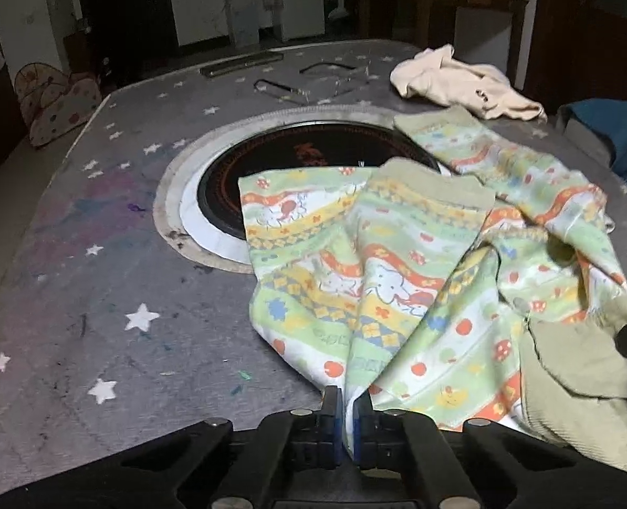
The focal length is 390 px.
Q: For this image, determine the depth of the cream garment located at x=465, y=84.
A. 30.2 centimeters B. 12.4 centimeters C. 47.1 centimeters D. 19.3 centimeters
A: C
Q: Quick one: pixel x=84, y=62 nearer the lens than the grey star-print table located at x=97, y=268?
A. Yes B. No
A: B
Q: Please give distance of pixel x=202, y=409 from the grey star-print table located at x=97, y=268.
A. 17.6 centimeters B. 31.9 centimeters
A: A
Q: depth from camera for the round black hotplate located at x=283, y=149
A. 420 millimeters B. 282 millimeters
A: A
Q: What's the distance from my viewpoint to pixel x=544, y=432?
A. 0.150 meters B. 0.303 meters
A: A
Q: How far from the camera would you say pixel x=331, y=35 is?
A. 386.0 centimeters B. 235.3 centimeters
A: A
